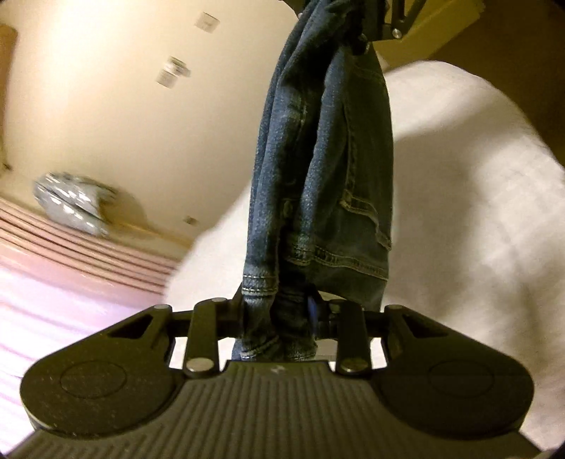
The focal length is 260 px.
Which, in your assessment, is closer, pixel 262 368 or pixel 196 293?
pixel 262 368

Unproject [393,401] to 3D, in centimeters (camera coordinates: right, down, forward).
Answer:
(2.5, 3.7, 4.5)

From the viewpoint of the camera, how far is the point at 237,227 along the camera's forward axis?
3.302ft

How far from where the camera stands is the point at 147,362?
0.181ft

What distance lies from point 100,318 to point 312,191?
5.405 ft

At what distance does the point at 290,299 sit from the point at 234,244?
869mm

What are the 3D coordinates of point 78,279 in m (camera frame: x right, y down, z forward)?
(-1.238, 0.299, 1.260)

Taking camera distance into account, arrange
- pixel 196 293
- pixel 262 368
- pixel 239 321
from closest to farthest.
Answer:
pixel 262 368, pixel 239 321, pixel 196 293

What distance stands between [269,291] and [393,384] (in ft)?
0.21

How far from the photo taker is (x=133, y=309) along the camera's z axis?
142.8 cm

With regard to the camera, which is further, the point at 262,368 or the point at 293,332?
the point at 293,332

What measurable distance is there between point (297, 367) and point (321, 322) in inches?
1.38

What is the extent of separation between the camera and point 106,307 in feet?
4.27

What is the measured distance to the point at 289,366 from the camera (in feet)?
0.20

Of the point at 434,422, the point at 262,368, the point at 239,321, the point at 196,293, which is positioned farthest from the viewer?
the point at 196,293

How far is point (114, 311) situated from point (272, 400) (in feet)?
5.53

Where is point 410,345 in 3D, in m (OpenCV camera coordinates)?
(0.037, 0.032, 0.063)

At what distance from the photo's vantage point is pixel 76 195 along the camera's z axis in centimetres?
137.7

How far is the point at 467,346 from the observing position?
0.06 m

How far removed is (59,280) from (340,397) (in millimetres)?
1758

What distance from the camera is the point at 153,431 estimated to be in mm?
36

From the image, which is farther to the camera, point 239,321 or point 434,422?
point 239,321

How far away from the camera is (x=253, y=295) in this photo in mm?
105
